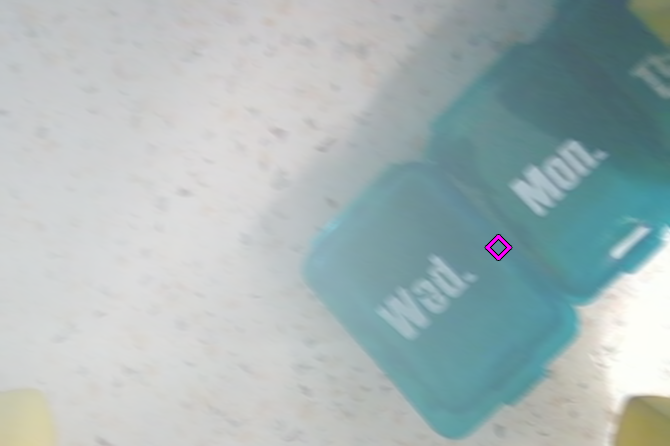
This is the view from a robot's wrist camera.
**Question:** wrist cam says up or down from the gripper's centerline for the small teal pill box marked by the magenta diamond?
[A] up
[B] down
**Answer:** [A] up

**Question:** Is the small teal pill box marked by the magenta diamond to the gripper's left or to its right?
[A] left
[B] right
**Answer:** [B] right

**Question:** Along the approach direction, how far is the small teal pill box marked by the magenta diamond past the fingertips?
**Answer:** 1.9cm

